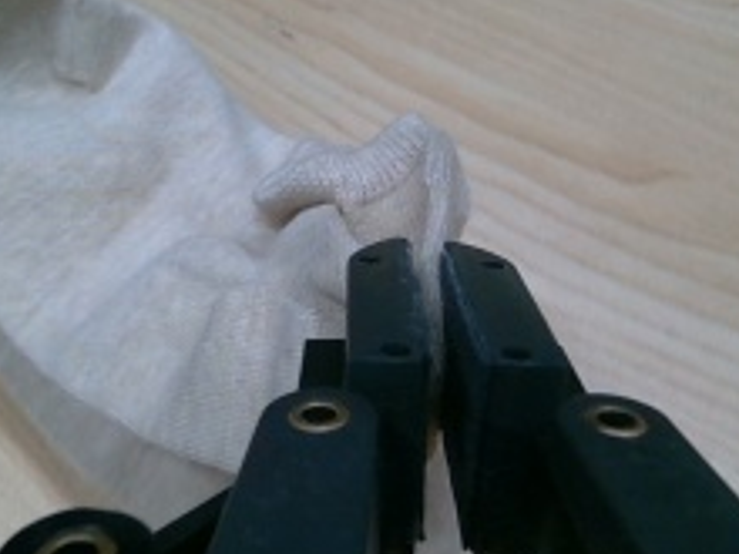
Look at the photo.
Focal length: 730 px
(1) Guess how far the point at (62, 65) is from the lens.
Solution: About 170 mm.
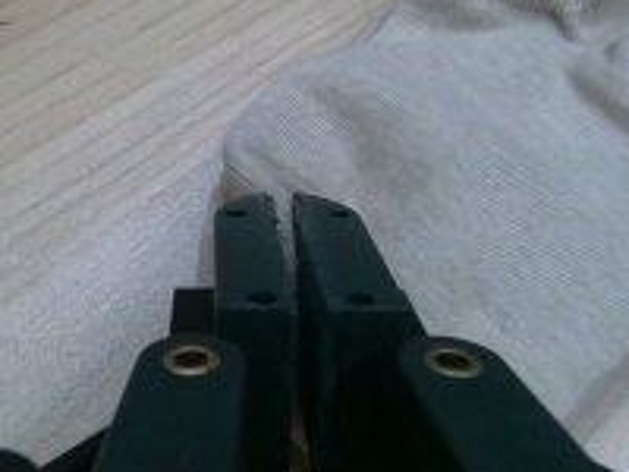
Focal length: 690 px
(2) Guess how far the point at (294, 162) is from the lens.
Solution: About 122 mm.
